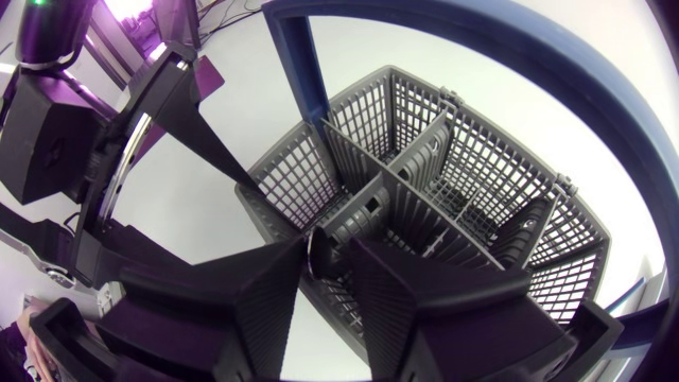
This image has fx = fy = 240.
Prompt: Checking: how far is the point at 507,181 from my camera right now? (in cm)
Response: Roughly 14.2cm

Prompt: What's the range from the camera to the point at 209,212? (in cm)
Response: Roughly 29.0cm

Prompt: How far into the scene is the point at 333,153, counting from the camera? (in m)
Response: Roughly 0.186m

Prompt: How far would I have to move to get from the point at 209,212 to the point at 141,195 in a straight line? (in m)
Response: Roughly 0.198m

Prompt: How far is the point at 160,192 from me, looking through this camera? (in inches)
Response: Roughly 13.2in

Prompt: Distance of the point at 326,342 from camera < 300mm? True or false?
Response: True

